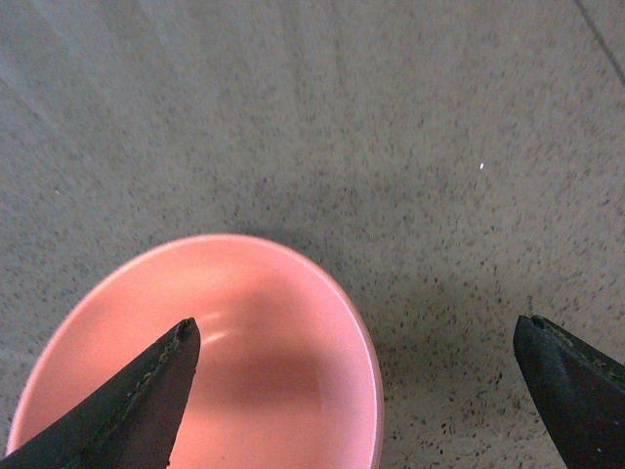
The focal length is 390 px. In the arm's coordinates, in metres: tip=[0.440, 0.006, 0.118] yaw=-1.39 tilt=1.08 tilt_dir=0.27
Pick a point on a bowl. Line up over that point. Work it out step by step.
Bowl: at (285, 395)
Spot straight below the gripper: (356, 373)
Gap right in the picture ≈ -0.035 m
Gap up in the picture ≈ -0.001 m
Picture right, in the arm's axes = (cos(yaw), sin(yaw)) = (cos(-1.39), sin(-1.39)) = (0.180, -0.984)
Picture up, in the arm's axes = (-sin(yaw), cos(yaw)) = (0.984, 0.180)
Move = gap right × picture right + gap up × picture up = -0.035 × (0.180, -0.984) + (-0.001) × (0.984, 0.180) = (-0.007, 0.034) m
New position = tip + move = (0.440, 0.006) + (-0.007, 0.034) = (0.433, 0.040) m
Length of the move = √((-0.007)² + 0.034²) = 0.035 m
Lined up before moving (within 0.02 m)? 0.035 ≥ 0.02, so no
